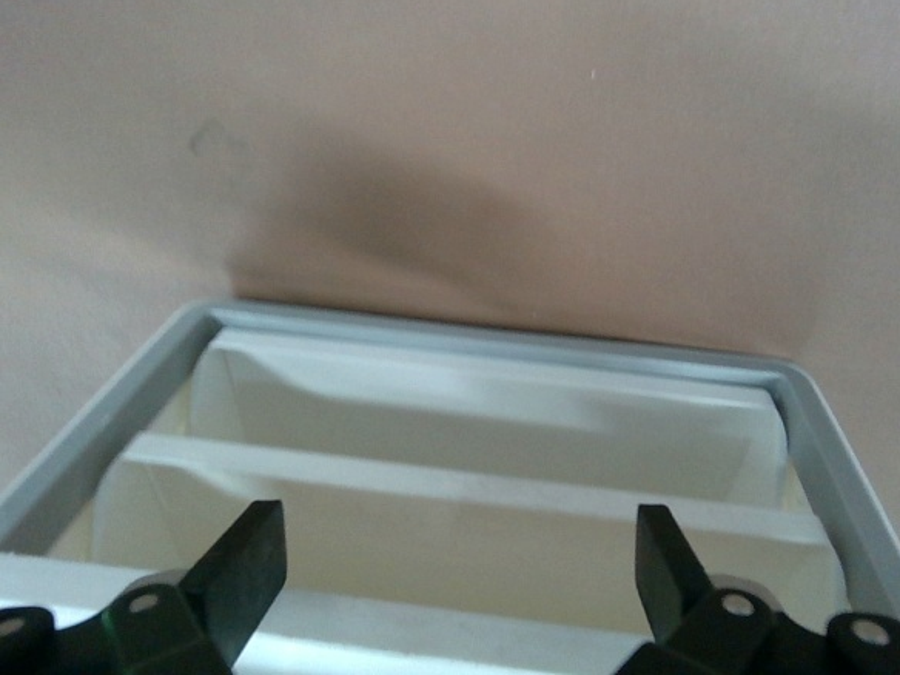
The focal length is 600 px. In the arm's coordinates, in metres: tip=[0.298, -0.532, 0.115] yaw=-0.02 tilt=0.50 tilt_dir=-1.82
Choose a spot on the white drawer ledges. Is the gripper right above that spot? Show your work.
White drawer ledges: at (463, 476)
Going straight down, the gripper lands at: (506, 299)
Offset right in the image ≈ -0.007 m
Offset up in the image ≈ -0.021 m
Image right, in the arm's axes = (cos(yaw), sin(yaw)) = (cos(-0.02), sin(-0.02)) = (1.000, -0.020)
Image up, in the arm's axes = (-sin(yaw), cos(yaw)) = (0.020, 1.000)
Move = offset right * image right + offset up * image up = -0.007 * (1.000, -0.020) + (-0.021) * (0.020, 1.000) = (-0.007, -0.021) m
New position = tip + move = (0.298, -0.532) + (-0.007, -0.021) = (0.291, -0.553) m
Length of the move = sqrt((-0.007)^2 + (-0.021)^2) = 0.022 m
Lined up (within 0.02 m)? 0.022 >= 0.02, so no
